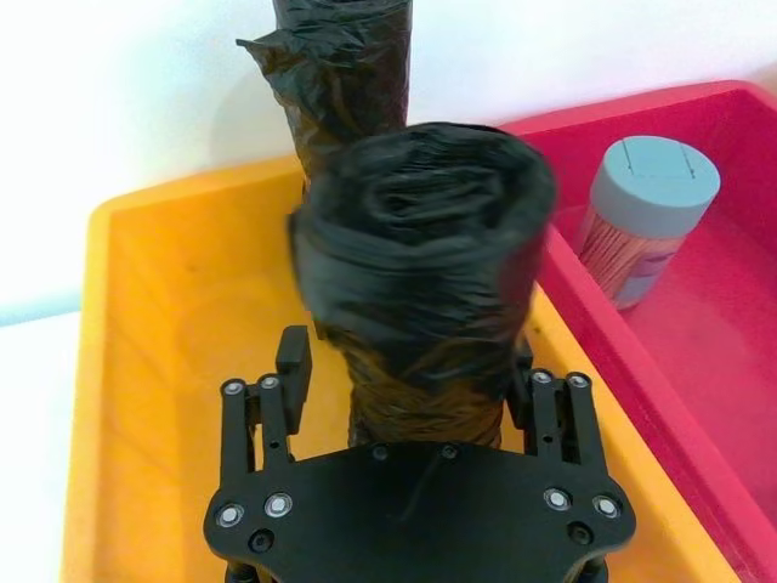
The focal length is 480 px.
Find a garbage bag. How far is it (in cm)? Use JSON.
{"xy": [335, 61], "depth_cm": 14.5}
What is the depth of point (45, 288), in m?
0.273
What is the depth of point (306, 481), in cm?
10.9
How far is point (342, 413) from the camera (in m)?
0.236
